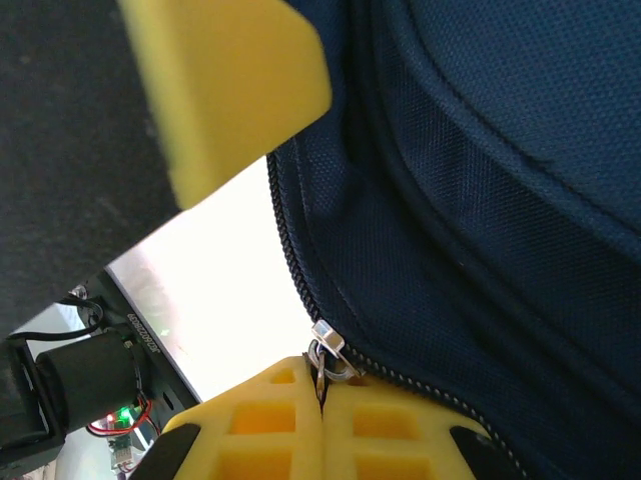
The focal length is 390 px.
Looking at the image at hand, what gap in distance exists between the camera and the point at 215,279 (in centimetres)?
24.8

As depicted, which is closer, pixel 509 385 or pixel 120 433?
pixel 509 385

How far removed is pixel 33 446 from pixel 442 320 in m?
0.274

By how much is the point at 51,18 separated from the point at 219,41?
18mm

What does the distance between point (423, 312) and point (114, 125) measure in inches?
2.72

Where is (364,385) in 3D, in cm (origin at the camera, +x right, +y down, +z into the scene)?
(0.9, 2.9, 7.8)

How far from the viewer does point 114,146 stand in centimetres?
4.6

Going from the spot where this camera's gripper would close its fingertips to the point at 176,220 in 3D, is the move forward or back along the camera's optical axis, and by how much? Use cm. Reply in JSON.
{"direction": "forward", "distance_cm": 17.4}

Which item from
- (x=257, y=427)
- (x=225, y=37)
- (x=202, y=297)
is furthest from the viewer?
(x=202, y=297)

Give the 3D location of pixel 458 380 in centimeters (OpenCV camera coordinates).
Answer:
(2.9, 3.0, 8.3)

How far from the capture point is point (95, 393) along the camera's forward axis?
0.280 metres

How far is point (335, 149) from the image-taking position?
94mm

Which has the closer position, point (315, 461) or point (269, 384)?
point (315, 461)

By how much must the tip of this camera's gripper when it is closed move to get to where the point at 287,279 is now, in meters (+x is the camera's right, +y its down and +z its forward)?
(-0.017, -0.013, 0.113)

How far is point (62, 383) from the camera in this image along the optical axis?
0.878ft

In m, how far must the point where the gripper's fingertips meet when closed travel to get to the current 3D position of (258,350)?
0.145

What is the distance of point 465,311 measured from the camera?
92 millimetres

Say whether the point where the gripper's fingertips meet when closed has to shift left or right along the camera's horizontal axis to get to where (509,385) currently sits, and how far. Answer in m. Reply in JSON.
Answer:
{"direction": "right", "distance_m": 0.040}

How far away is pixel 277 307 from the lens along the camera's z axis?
215mm

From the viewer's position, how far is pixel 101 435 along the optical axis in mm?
322

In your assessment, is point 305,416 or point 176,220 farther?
point 176,220

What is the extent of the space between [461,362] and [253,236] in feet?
0.504

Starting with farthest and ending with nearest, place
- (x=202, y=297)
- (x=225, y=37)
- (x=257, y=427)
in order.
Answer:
(x=202, y=297)
(x=257, y=427)
(x=225, y=37)

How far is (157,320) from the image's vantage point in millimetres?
305

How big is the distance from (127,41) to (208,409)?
0.057 meters

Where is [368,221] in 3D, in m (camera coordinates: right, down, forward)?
(0.012, -0.005, 0.096)

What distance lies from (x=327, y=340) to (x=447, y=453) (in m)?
0.033
